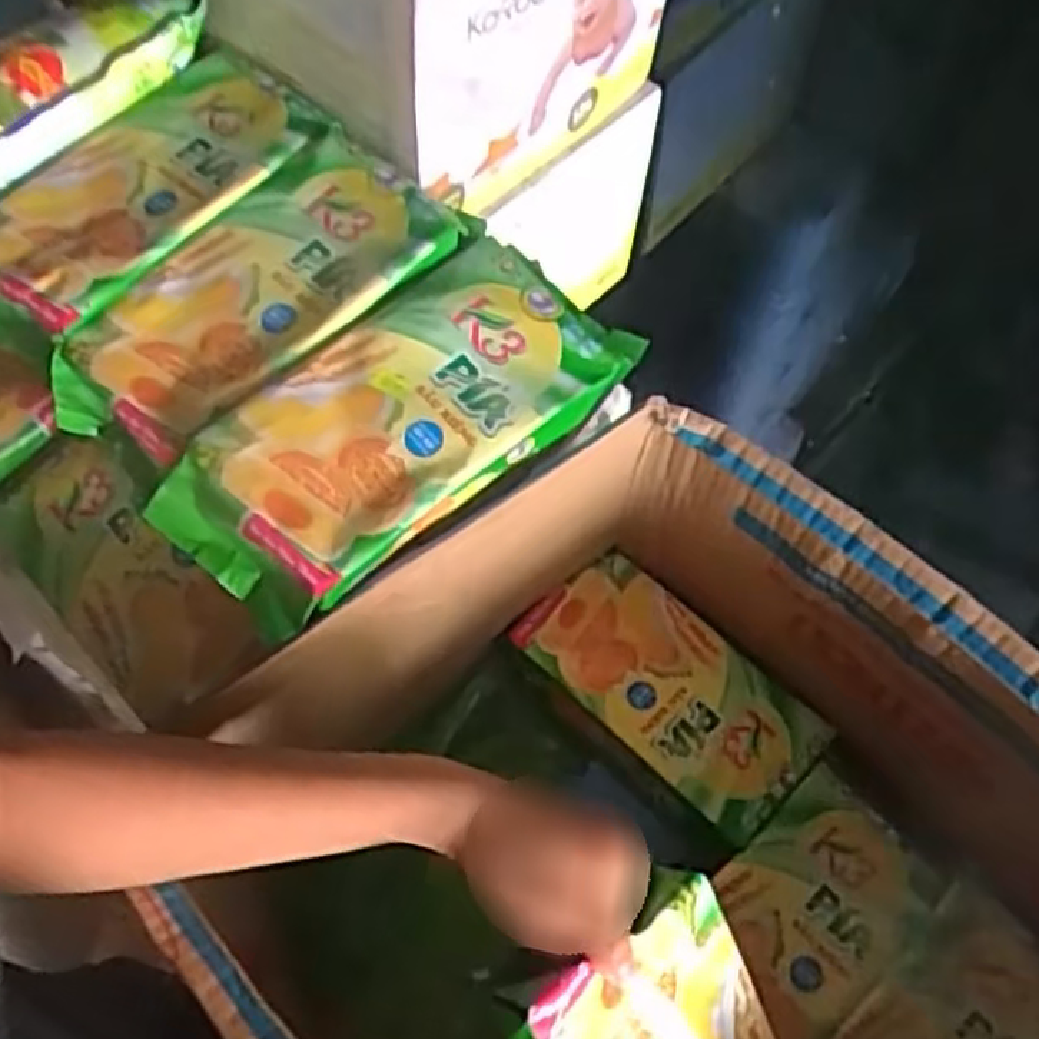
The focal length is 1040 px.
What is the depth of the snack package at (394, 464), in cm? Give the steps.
Endpoints: (204, 570), (571, 300)
Real size ≈ 24.1 cm
Size in pixels = √((571 − 204)² + (570 − 300)²) = 456 px
Depth = focal length × real size / size in pixels = 1040 × 24.1 / 456 = 55.0 cm
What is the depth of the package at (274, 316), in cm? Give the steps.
Endpoints: (69, 432), (405, 178)
Real size ≈ 23.2 cm
Size in pixels = √((405 − 69)² + (432 − 178)²) = 421 px
Depth = focal length × real size / size in pixels = 1040 × 23.2 / 421 = 57.3 cm
